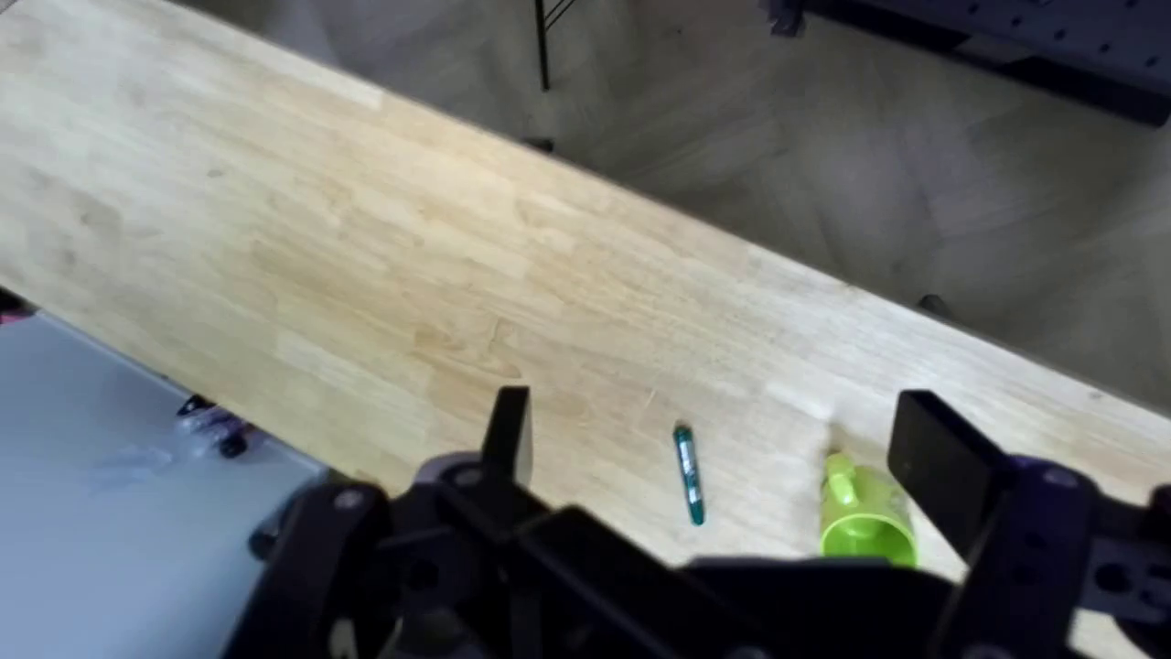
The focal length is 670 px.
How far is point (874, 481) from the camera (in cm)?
65.5
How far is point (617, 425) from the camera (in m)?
0.765
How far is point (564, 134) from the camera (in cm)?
146.7
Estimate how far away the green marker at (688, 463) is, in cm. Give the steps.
True span ≈ 12.1 cm
Opposite edges: (680, 422), (701, 524)
Span in the image = √((701 - 680)² + (524 - 422)²) = 104 px
Distance = focal length × true span / span in the image = 670 × 12.1 / 104 = 78.0 cm
